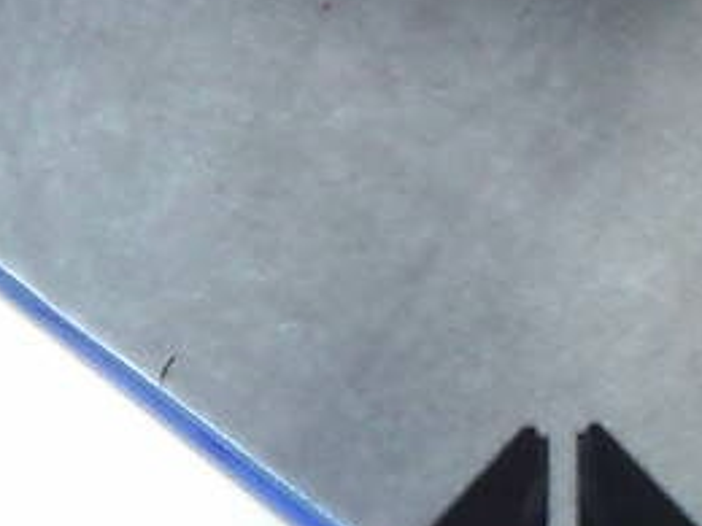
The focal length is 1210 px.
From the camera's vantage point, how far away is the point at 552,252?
371mm

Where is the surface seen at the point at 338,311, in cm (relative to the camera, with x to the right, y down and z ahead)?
(-0.4, 1.6, 40.8)

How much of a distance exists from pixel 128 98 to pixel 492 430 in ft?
0.674

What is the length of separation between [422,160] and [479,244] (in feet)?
0.125

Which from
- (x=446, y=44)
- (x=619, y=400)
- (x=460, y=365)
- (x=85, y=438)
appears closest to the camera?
(x=619, y=400)

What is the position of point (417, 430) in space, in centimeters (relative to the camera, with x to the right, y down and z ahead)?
(2.1, 5.2, 38.2)

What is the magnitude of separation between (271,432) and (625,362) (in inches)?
4.83

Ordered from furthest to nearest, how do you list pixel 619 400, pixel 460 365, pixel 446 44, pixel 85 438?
1. pixel 85 438
2. pixel 446 44
3. pixel 460 365
4. pixel 619 400

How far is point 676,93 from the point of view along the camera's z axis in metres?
0.361

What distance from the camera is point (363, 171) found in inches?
16.41

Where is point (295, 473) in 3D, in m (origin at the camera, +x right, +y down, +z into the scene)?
(-0.017, 0.066, 0.401)

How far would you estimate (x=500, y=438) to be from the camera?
0.366 metres

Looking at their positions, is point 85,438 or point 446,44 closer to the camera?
point 446,44

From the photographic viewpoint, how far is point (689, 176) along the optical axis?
1.157ft

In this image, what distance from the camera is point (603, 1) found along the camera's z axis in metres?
0.383

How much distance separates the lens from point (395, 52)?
1.385ft

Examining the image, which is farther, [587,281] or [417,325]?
[417,325]

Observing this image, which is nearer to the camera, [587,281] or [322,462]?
[587,281]

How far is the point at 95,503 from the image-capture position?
1.447ft

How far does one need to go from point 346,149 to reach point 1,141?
0.534 ft

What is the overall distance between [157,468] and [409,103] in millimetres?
148

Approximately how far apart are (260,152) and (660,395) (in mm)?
174

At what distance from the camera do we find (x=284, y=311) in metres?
0.420
